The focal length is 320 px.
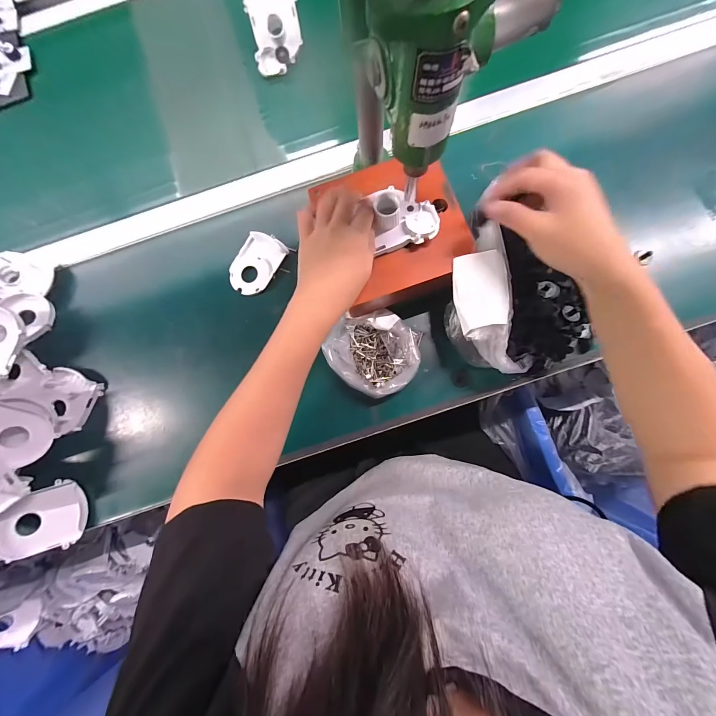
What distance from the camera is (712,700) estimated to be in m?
0.148

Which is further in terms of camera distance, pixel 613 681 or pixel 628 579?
pixel 628 579

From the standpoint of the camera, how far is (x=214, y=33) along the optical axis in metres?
0.484

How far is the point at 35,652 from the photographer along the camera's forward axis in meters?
0.553

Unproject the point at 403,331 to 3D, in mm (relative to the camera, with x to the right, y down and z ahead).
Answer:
(54, -31, 377)

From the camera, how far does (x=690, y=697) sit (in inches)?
5.96

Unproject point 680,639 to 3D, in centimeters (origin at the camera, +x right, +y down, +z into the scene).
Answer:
(16.9, 14.7, 17.0)

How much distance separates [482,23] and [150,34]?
58.2 centimetres

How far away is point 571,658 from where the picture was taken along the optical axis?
173mm

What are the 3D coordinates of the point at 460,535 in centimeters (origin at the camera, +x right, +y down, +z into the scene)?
(8.5, 14.7, 26.6)

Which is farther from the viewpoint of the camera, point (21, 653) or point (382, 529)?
point (21, 653)

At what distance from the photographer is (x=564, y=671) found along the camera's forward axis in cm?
17.4

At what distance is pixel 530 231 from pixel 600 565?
25.0 cm

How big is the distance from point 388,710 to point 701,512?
26.1 cm

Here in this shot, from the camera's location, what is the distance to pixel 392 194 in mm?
313

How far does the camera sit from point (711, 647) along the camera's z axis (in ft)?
0.550

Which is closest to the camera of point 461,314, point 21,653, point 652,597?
point 652,597

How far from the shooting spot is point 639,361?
27.0 centimetres

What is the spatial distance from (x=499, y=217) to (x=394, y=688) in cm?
33.1

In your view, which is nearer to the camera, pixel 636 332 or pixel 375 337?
pixel 636 332

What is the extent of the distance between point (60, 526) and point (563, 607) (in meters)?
0.493

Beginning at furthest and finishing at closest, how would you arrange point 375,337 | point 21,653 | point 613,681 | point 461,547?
point 21,653 > point 375,337 > point 461,547 > point 613,681

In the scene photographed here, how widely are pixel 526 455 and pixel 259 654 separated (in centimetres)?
48.1
